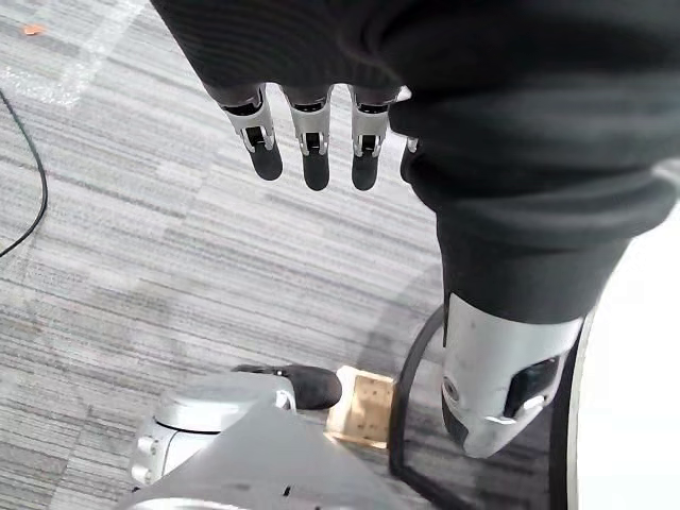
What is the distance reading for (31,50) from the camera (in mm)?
633

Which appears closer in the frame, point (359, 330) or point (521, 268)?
point (521, 268)

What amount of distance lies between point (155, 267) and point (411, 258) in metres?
0.471

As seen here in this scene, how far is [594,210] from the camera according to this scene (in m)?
0.056

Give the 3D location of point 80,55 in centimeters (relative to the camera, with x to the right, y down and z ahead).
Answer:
(-54.8, -42.6, 64.9)

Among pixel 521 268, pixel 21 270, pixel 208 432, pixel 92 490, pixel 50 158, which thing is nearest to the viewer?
pixel 521 268

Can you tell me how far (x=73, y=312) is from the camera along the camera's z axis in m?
0.512

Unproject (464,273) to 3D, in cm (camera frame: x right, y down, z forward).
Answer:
(2.6, 0.2, 7.3)

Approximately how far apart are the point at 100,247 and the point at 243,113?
1.847ft

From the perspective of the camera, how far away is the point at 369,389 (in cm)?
55.8

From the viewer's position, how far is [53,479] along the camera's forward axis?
1.468 feet

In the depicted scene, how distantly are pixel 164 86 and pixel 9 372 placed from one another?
57.4 cm

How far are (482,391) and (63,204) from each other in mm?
724

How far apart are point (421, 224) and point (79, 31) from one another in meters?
0.826

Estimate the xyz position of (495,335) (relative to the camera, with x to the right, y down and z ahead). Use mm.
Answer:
(34, 16, 75)

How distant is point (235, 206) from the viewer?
0.613 m

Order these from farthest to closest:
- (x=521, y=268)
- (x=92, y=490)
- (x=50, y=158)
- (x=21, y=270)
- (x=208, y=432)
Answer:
(x=50, y=158)
(x=21, y=270)
(x=92, y=490)
(x=208, y=432)
(x=521, y=268)

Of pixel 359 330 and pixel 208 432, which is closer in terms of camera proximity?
pixel 208 432

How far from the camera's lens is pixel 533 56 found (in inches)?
1.75

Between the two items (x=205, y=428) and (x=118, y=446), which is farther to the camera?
(x=118, y=446)

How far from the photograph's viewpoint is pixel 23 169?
56.3 centimetres

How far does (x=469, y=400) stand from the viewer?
90mm
